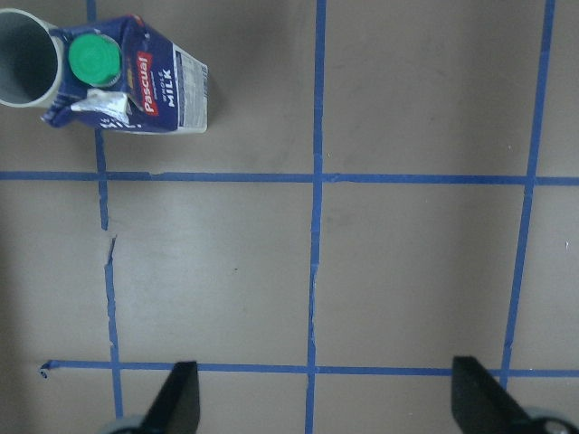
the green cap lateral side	Left.
